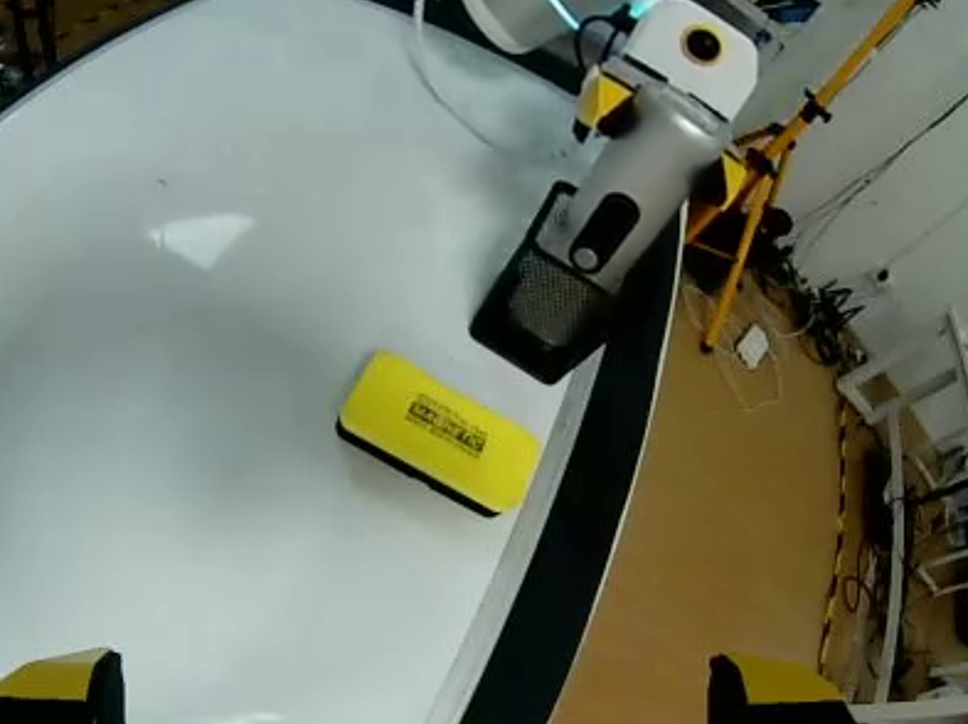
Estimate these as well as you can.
### How should the eraser at pixel (x=439, y=429) be displaced, using the camera's left/right, up/down and forward/back directions, so that it sits where the holder at pixel (x=535, y=309) is? I need it in centimetres. A rough figure will do.
right: 6 / up: 7 / forward: 1

### To bring the probe to the eraser, is the motion to the right or to the left in the image?
left

### Ignoring horizontal offset, is the probe down or up from the eraser in the frame?
up

